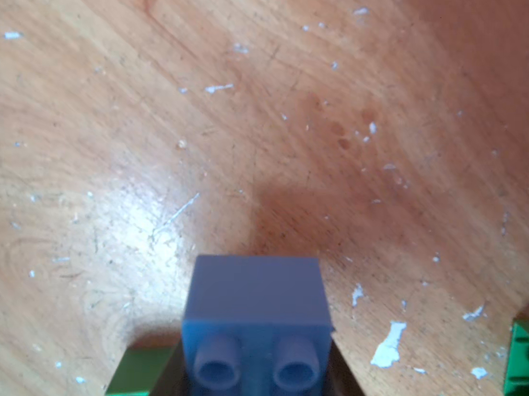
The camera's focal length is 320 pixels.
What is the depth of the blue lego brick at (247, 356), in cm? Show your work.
Real span ≈ 3.2 cm
Endpoints: (184, 356), (327, 356)
Apparent span = 327 − 184 = 143 px
Distance from the camera = focal length × real span ÷ apparent span = 320 × 3.2 ÷ 143 = 7.2 cm
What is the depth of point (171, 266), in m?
0.114
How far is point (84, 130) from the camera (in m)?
0.105
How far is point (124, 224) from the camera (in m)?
0.111
